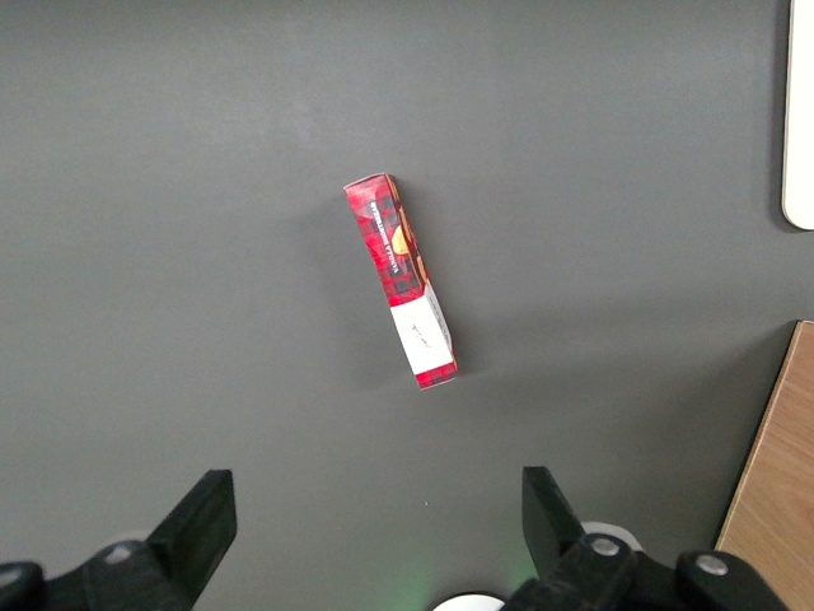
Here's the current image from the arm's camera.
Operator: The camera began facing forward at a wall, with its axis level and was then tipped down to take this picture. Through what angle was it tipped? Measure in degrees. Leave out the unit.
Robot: 77
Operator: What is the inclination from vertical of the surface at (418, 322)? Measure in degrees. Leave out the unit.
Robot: 87
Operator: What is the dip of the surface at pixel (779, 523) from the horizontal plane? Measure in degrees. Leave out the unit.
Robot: 85
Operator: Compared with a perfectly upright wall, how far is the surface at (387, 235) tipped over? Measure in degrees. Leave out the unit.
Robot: 84
